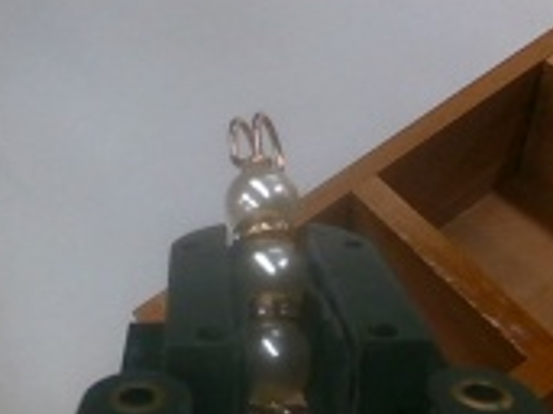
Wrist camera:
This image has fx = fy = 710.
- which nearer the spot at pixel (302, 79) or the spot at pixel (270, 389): The spot at pixel (270, 389)
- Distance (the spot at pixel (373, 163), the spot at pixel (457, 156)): 0.032 m
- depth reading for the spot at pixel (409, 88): 0.260 m
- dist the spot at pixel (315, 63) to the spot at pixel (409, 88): 0.038 m
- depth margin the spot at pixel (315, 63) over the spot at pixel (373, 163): 0.098 m
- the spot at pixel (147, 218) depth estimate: 0.242 m
